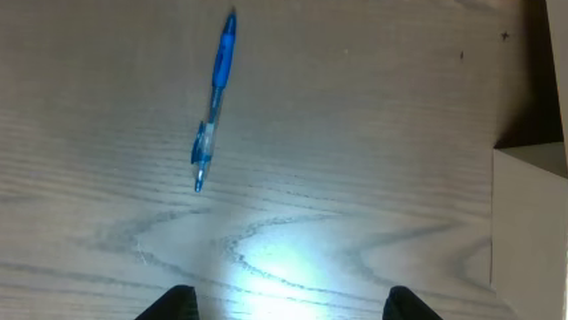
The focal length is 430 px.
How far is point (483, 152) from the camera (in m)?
0.37
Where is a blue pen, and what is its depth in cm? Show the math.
Pixel: (202, 148)
Endpoints: (195, 187), (231, 11)
Span in the image = √((231 - 195)² + (187 - 11)²) = 180 px
True span ≈ 14.3 cm
Distance from the camera = focal length · true span / span in the image = 430 · 14.3 / 180 = 34.2 cm
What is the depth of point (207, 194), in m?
0.36
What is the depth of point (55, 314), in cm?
38.0
